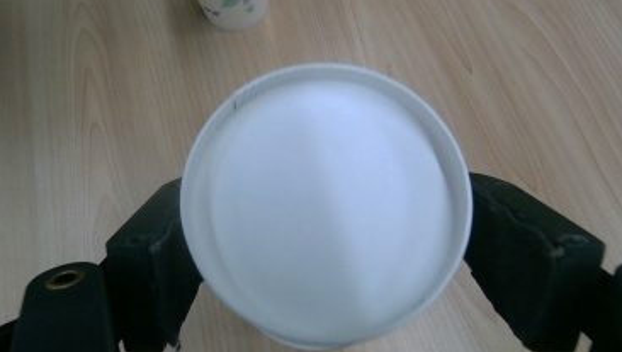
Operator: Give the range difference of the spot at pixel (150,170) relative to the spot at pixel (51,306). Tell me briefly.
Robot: It's 200 mm deeper.
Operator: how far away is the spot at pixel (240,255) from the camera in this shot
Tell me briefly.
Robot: It's roughly 69 mm from the lens.
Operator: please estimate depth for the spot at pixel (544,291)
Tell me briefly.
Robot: About 69 mm from the camera.
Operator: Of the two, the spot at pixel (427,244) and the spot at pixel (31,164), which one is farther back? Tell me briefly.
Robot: That would be the spot at pixel (31,164).
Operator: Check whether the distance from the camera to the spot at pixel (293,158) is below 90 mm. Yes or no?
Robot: Yes.
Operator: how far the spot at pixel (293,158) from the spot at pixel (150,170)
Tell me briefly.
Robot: Around 216 mm.
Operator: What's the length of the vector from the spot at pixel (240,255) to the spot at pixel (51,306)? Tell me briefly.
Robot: I'd say 31 mm.
